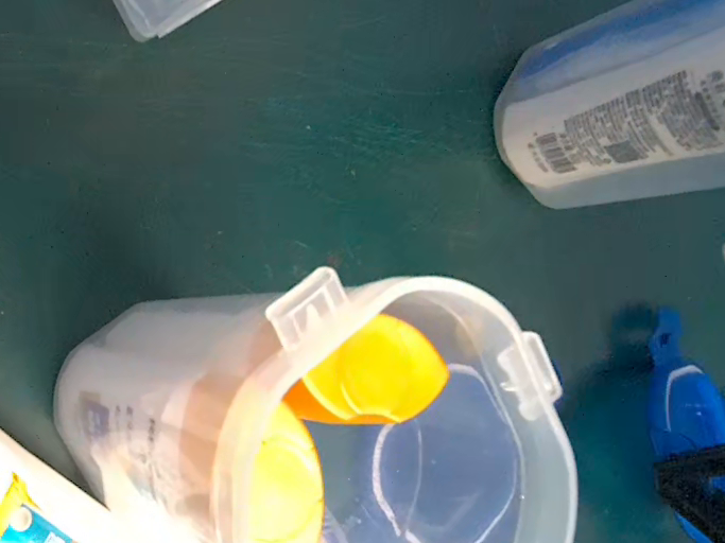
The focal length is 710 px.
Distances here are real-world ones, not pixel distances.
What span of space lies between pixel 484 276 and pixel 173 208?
0.510 ft

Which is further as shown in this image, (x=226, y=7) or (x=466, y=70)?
(x=466, y=70)

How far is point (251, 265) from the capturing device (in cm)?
27.8

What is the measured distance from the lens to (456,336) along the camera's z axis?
0.567 ft

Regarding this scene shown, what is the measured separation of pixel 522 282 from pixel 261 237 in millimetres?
140

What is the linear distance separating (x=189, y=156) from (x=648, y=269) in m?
0.259

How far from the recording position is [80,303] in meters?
0.234

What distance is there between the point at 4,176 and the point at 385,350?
0.140 metres

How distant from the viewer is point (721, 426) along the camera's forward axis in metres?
0.439

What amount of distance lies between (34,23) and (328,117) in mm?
124

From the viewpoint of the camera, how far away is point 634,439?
41.9cm

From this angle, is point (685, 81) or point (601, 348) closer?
point (685, 81)

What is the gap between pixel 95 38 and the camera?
23.7cm

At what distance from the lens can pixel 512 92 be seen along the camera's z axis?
0.341m

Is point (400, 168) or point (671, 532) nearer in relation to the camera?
point (400, 168)

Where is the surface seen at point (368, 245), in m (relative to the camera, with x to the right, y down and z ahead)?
(-0.001, -0.010, 0.314)

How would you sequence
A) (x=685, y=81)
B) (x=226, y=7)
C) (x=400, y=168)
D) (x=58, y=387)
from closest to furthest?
1. (x=58, y=387)
2. (x=226, y=7)
3. (x=685, y=81)
4. (x=400, y=168)

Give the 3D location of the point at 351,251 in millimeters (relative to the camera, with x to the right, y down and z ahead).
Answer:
(-8, -7, 309)

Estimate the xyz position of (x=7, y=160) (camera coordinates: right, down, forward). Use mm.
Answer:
(-118, -35, 217)

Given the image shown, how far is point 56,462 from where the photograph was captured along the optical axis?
227 mm

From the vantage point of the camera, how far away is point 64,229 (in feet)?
0.754

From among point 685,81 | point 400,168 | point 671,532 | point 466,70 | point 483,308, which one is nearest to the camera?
point 483,308
